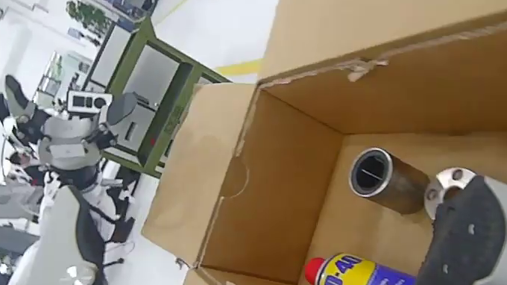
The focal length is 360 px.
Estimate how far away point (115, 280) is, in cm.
301.2
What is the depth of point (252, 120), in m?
0.431
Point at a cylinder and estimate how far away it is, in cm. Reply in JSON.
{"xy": [382, 179], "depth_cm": 35.5}
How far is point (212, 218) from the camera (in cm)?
41.9
